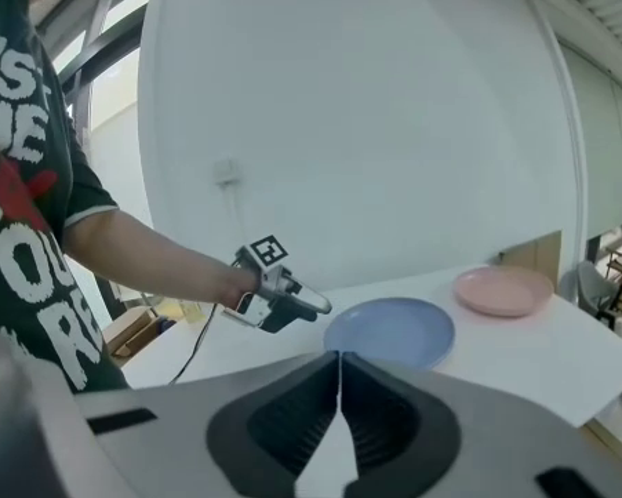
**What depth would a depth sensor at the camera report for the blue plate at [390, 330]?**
40.0 centimeters

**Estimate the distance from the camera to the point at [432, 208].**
71.1 centimeters

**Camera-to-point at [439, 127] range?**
63.9 centimeters

